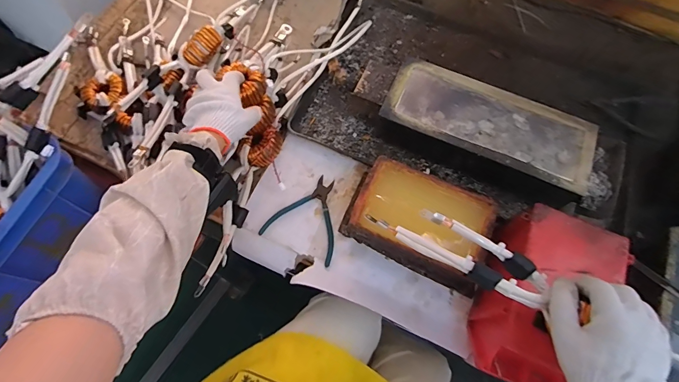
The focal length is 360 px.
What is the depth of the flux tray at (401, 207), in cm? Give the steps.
Edges: (353, 197), (485, 257)
Physical span ≈ 22.7 cm
Span in the image = √((485 − 353)² + (257 − 197)²) = 145 px
Distance = focal length × physical span ÷ span in the image = 360 × 22.7 ÷ 145 = 56.4 cm
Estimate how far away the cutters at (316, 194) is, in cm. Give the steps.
Edges: (326, 185), (326, 267)
Physical span ≈ 13.5 cm
Span in the image = 267 − 185 = 82 px
Distance = focal length × physical span ÷ span in the image = 360 × 13.5 ÷ 82 = 59.3 cm
